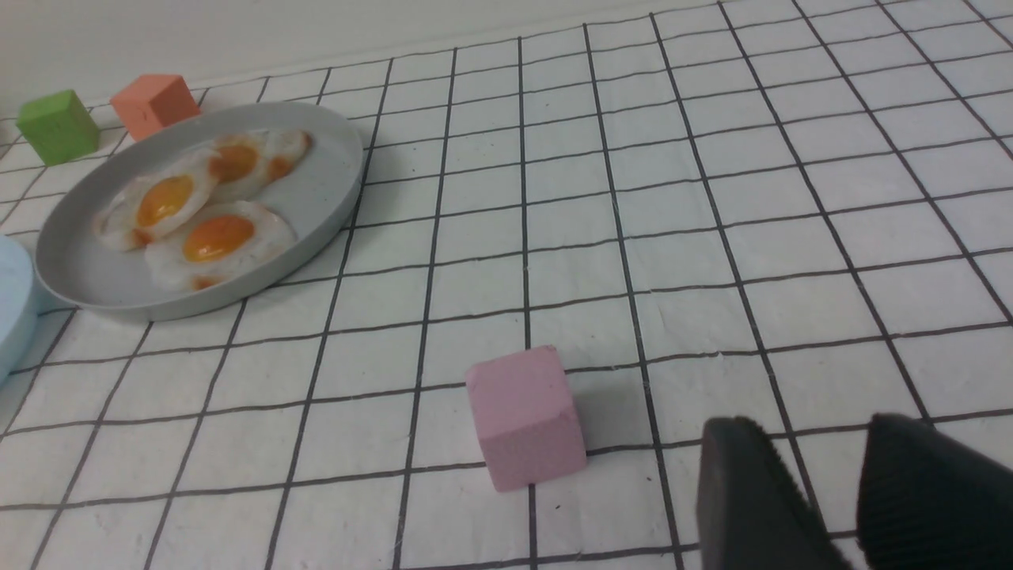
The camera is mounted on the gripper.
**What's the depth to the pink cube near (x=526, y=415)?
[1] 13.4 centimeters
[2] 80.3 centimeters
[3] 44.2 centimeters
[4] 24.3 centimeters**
4

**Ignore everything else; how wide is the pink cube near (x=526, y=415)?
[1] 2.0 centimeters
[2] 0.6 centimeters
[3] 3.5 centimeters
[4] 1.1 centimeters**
3

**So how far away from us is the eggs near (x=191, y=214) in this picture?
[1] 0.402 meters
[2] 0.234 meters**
1

